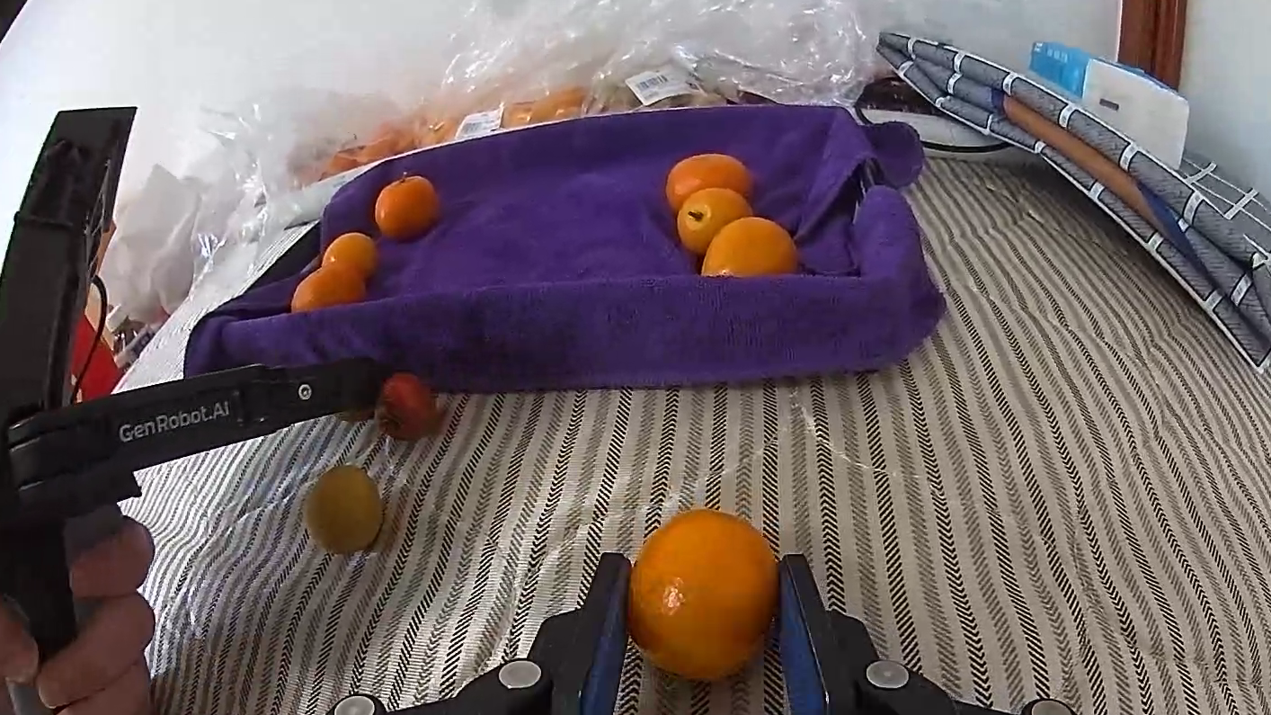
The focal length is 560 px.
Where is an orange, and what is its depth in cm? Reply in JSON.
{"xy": [704, 573], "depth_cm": 10.1}
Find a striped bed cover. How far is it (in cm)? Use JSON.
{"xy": [1074, 504], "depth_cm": 13.6}
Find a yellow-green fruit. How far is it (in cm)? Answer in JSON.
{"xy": [340, 513], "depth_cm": 14.1}
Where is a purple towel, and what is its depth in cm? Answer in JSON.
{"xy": [504, 321], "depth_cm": 17.4}
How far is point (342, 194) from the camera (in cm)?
30.0
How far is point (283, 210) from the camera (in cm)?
35.4
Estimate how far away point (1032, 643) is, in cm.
11.1
